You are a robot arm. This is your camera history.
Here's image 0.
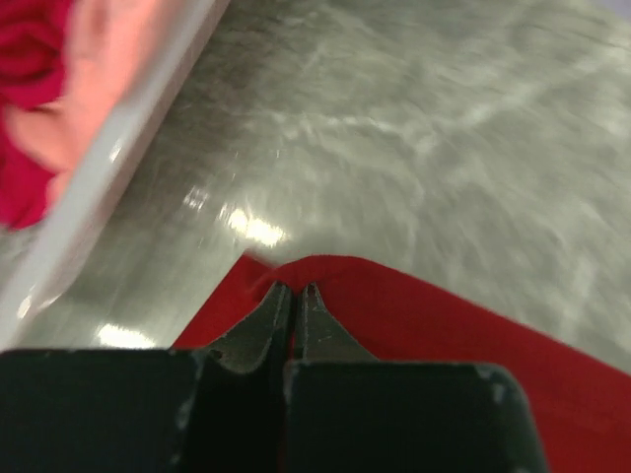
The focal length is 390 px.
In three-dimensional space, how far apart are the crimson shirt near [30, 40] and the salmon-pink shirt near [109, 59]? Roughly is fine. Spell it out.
four inches

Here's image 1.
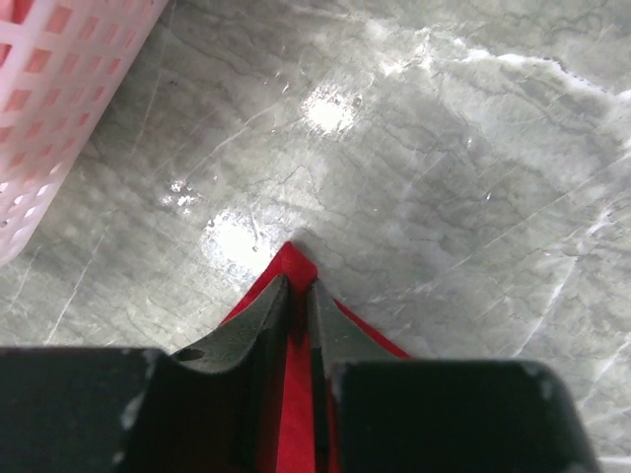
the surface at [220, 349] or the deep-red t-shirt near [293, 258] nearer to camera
the surface at [220, 349]

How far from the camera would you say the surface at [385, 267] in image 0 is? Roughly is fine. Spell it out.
ten inches

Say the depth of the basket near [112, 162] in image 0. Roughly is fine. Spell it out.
six inches

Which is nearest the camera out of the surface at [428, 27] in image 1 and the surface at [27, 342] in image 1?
the surface at [428, 27] in image 1

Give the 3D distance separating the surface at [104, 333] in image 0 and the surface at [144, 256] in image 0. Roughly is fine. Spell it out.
two inches

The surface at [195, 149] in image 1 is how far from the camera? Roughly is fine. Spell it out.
six inches

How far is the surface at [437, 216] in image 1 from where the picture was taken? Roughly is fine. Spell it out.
six inches

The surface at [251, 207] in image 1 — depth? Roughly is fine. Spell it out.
six inches

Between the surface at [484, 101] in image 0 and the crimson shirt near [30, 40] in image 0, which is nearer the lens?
the crimson shirt near [30, 40] in image 0

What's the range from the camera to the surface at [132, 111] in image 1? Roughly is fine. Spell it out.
six inches

